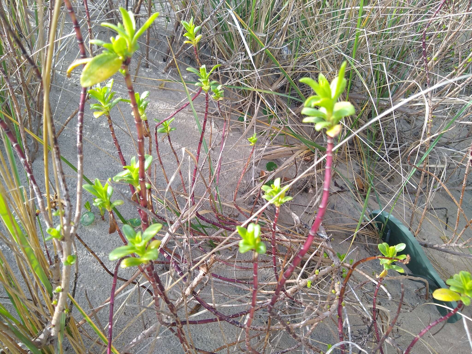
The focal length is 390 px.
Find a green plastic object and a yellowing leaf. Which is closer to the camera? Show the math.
Green plastic object: at (415, 253), depth ≈ 60.7 cm
Yellowing leaf: at (100, 69), depth ≈ 23.5 cm
Comparison: 23.5 < 60.7
Closer to the camera: yellowing leaf
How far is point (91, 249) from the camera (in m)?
0.527
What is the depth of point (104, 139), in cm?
66.0
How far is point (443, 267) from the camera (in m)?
0.650
